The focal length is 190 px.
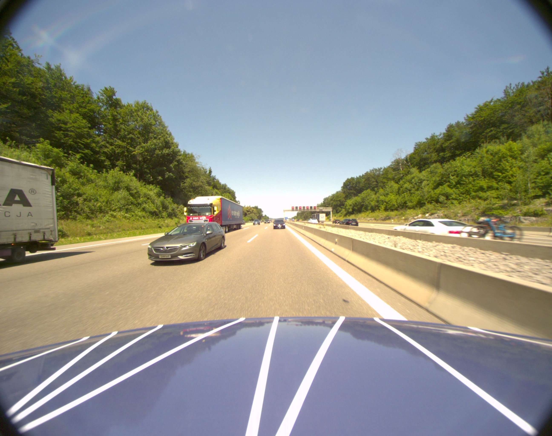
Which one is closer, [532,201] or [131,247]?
[131,247]

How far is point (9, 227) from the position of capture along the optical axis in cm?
720

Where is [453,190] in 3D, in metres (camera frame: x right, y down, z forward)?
(34.26, -5.85, 37.62)

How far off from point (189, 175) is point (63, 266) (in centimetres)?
5427

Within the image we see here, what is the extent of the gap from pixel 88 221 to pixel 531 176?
53829 millimetres

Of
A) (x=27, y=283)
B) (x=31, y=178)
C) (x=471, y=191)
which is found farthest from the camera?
(x=471, y=191)

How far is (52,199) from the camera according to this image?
8.62m

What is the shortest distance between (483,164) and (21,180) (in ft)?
180

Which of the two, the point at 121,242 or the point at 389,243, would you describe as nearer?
the point at 389,243

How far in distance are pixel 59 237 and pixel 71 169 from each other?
2391 cm

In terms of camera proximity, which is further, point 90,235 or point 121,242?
point 90,235

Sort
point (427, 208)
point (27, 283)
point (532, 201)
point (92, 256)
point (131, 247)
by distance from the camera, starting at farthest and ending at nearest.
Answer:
point (427, 208) > point (532, 201) > point (131, 247) > point (92, 256) > point (27, 283)

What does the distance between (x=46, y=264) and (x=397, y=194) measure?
67316mm

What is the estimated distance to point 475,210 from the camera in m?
31.0

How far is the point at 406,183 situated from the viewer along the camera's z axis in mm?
54075

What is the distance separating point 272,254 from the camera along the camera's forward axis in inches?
357

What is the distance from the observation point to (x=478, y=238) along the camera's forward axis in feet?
22.5

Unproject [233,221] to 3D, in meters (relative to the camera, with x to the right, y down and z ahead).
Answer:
(-5.83, 0.14, 26.19)

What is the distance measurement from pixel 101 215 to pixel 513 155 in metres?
60.4

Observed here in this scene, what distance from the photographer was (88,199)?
909 inches

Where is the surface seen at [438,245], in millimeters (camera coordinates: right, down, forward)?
(4959, 777, 5942)

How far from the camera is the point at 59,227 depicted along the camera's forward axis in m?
8.87

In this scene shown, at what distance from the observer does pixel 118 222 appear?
82.5 ft
